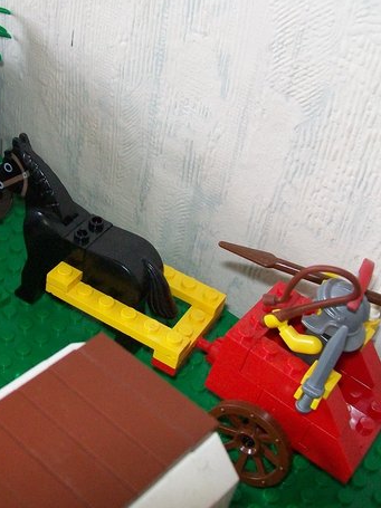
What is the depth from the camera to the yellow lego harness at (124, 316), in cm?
23.7
